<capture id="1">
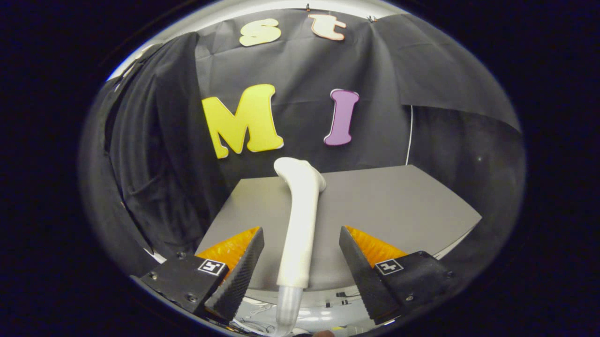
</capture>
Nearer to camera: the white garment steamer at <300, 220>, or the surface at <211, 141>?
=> white garment steamer at <300, 220>
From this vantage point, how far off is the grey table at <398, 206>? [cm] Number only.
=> 23.4
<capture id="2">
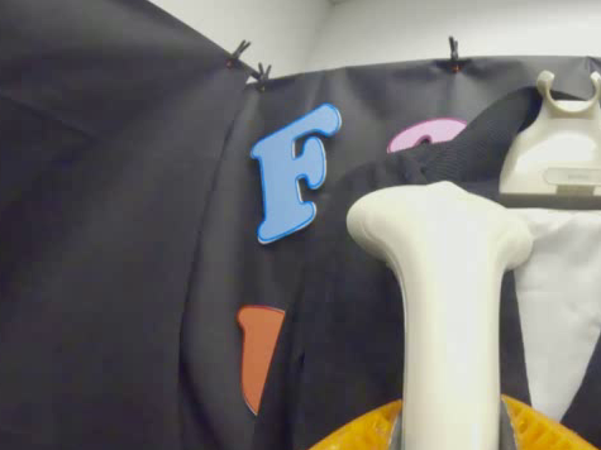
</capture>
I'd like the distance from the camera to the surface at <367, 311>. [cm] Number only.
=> 24.8
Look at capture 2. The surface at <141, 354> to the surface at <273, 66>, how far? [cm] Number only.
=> 154.7
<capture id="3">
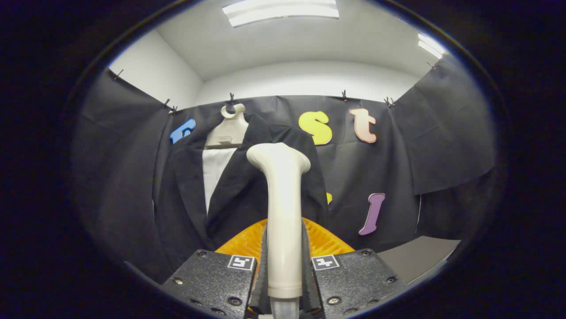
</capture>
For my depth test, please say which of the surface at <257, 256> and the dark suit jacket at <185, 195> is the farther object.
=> dark suit jacket at <185, 195>
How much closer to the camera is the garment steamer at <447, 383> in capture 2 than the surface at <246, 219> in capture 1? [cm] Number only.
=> 12.6
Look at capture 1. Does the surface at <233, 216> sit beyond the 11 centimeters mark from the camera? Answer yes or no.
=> yes
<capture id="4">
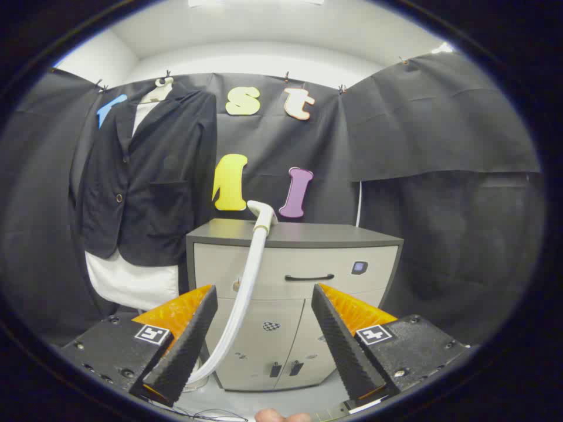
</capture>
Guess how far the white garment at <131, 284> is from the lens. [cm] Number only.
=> 33.6
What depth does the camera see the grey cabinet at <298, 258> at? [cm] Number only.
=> 37.5
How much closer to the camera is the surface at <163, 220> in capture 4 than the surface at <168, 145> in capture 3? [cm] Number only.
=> 35.6
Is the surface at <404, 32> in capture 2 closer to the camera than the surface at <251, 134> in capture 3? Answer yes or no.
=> no
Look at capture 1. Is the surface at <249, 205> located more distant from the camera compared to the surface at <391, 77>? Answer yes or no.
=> no
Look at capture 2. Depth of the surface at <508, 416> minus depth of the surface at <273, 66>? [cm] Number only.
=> -171.1
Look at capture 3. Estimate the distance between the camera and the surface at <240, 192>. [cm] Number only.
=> 23.4
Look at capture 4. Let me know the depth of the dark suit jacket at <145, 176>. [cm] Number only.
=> 37.4
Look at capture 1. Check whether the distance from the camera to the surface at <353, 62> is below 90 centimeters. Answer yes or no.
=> yes
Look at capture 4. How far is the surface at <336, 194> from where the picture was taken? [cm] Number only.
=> 100.8
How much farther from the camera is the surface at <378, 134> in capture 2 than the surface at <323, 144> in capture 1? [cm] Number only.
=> 22.7
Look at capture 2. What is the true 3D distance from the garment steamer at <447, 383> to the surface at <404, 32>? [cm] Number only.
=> 186.5
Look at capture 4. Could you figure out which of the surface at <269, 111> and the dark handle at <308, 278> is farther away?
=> surface at <269, 111>
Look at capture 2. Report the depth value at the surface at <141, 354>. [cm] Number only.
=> 77.0
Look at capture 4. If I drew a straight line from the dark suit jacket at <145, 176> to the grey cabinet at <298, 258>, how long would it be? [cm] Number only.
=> 42.8
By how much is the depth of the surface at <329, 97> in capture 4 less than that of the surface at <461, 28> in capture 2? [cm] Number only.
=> 42.2
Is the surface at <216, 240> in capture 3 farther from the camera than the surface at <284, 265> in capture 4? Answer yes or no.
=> no
